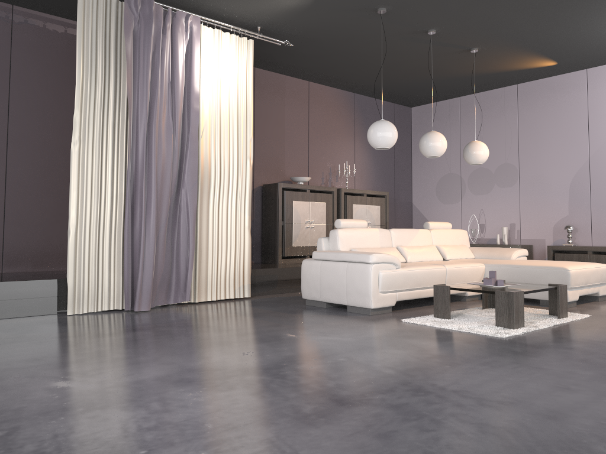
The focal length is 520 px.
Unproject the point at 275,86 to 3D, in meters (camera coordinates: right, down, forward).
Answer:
(-0.39, -1.65, 7.49)

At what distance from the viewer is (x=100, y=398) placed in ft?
7.27

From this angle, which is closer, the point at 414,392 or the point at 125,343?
the point at 414,392

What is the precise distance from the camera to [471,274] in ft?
17.9

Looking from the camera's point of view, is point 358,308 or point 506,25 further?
point 506,25

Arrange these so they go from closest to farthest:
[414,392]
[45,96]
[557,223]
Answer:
[414,392]
[45,96]
[557,223]

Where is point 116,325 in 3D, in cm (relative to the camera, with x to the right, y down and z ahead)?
(-141, 94, 397)

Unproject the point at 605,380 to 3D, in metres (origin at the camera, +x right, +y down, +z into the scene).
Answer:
(1.46, 0.87, 2.53)

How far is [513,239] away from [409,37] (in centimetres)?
366

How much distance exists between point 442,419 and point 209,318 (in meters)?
2.68

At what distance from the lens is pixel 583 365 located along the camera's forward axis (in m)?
2.82

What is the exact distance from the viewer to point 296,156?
768cm

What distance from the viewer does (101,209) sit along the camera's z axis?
15.3 ft

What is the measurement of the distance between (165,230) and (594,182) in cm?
572

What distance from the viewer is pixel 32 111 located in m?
5.39

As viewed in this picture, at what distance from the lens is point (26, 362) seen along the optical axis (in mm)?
2835

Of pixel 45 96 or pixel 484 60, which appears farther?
pixel 484 60

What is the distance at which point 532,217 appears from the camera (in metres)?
7.75

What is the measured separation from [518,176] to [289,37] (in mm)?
4162

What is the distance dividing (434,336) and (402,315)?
908mm

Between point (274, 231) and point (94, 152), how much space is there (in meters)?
2.87

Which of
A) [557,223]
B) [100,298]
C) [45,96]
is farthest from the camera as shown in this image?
[557,223]

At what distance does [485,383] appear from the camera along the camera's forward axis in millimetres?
2463
